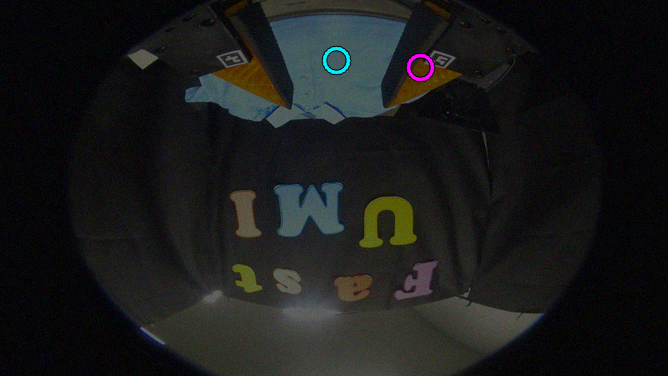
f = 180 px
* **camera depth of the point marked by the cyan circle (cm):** 20.5
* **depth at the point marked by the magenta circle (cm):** 7.4
